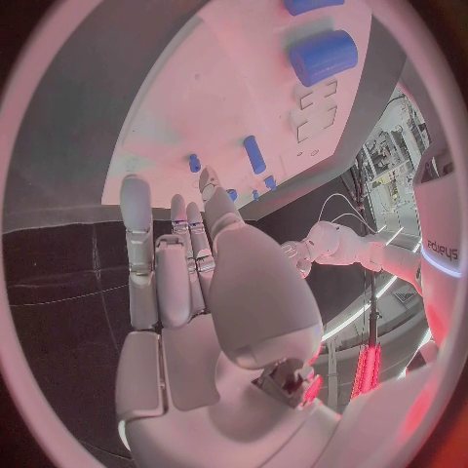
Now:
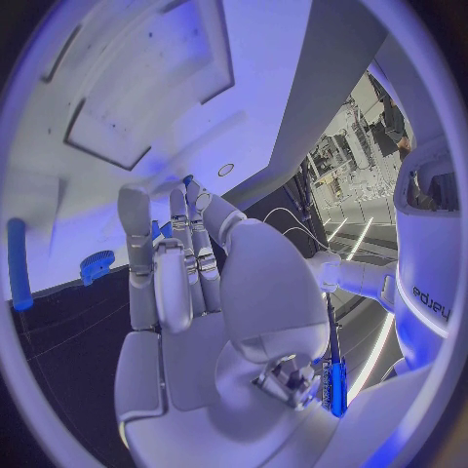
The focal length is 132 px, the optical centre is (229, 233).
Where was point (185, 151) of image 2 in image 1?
[305, 140]
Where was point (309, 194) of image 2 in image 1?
[363, 186]
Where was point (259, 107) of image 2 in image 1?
[334, 125]
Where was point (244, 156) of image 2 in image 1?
[323, 147]
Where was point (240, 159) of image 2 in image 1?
[321, 148]
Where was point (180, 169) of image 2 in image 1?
[300, 147]
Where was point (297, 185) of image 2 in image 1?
[353, 178]
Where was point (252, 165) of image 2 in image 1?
[325, 152]
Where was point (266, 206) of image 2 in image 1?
[326, 192]
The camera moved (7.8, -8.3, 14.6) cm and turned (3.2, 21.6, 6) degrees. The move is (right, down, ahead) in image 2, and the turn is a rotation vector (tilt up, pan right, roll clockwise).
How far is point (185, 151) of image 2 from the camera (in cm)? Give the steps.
Same point in image 1: (305, 140)
Lens distortion: too large to triangulate
Depth by eye ≈ 9.4 cm
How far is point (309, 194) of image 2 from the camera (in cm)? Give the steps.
Same point in image 1: (363, 186)
Lens distortion: too large to triangulate
Depth by eye ≈ 57.5 cm
